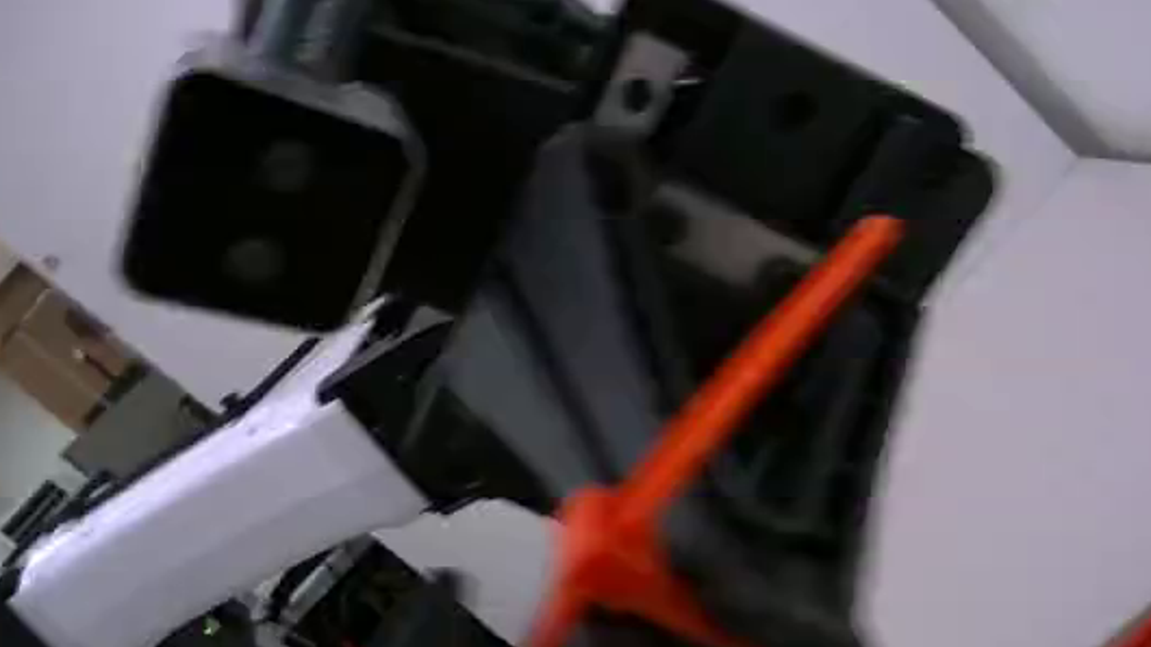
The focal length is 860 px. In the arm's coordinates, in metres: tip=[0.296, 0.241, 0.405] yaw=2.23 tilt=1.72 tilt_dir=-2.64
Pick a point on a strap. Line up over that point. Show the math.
Strap: at (680, 452)
Spot straight below the gripper: below the image
Gap right in the image ≈ 0.027 m
Gap up in the image ≈ -0.002 m
Image right, in the arm's axes = (cos(yaw), sin(yaw)) = (cos(2.23), sin(2.23)) = (-0.612, 0.790)
Image up, in the arm's axes = (-sin(yaw), cos(yaw)) = (-0.790, -0.612)
Move = gap right × image right + gap up × image up = 0.027 × (-0.612, 0.790) + (-0.002) × (-0.790, -0.612) = (-0.015, 0.023) m
Goal = tip + move = (0.296, 0.241) + (-0.015, 0.023) = (0.281, 0.264) m
Distance to move = √((-0.015)² + 0.023²) = 0.027 m
Lined up before moving (within 0.02 m)? 0.027 ≥ 0.02, so no
